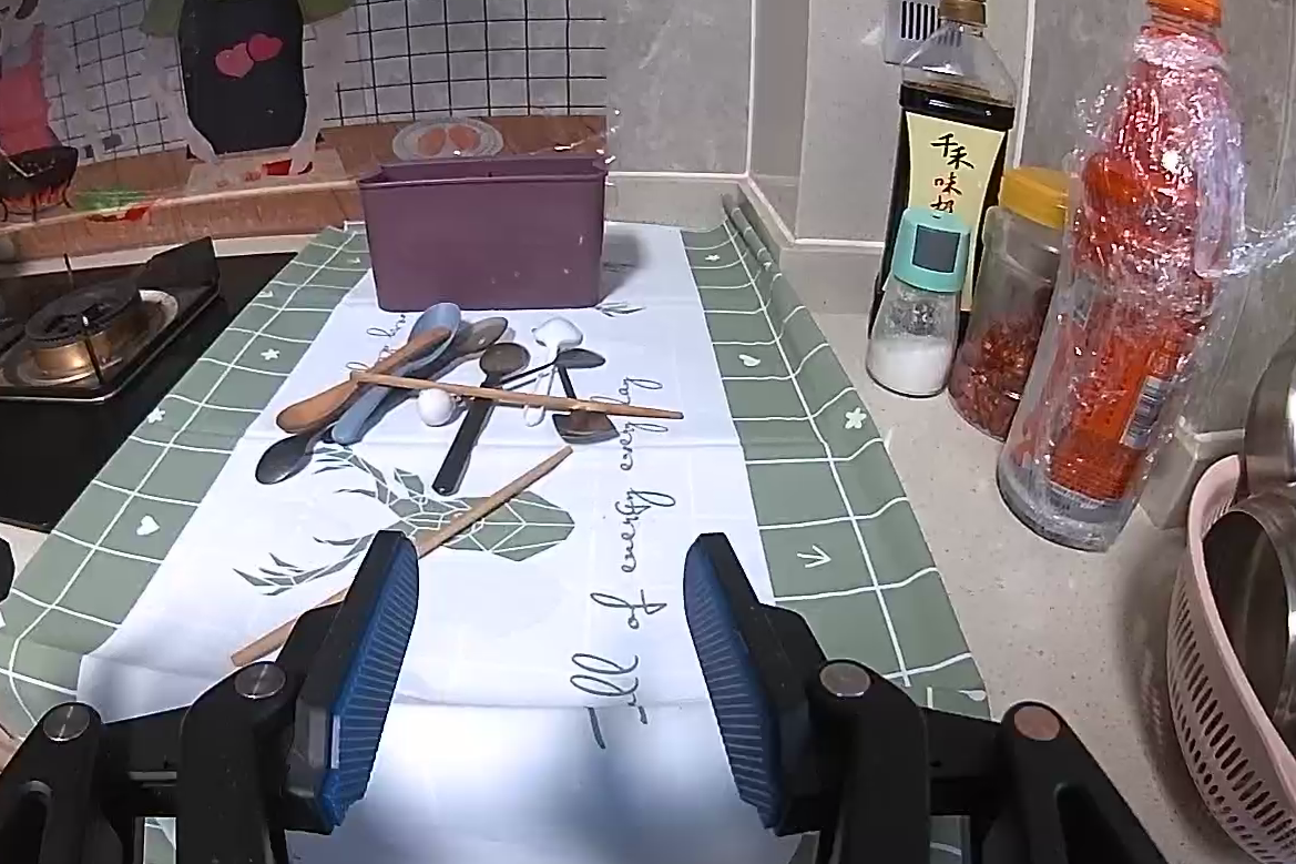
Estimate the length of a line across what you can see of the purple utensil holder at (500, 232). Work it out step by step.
Physical size ≈ 17.9 cm
Edge pixels: (368, 235), (602, 230)
Apparent size = √((602 - 368)² + (235 - 230)²) = 234 px
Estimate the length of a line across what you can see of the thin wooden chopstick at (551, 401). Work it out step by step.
Physical size ≈ 20.7 cm
Edge pixels: (353, 377), (682, 418)
Apparent size = √((682 - 353)² + (418 - 377)²) = 332 px
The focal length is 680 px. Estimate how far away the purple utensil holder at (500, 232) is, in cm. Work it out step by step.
Distance from the camera = focal length · physical size / apparent size = 680 · 17.9 / 234 = 52.0 cm
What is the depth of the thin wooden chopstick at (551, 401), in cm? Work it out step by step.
Distance from the camera = focal length · physical size / apparent size = 680 · 20.7 / 332 = 42.4 cm
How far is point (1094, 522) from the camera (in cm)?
26.2
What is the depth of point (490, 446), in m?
0.382
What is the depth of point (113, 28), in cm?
61.7
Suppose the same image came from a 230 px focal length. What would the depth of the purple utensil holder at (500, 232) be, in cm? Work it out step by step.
Distance from the camera = focal length · physical size / apparent size = 230 · 17.9 / 234 = 17.6 cm
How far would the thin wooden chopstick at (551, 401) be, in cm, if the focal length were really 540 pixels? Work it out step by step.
Distance from the camera = focal length · physical size / apparent size = 540 · 20.7 / 332 = 33.7 cm
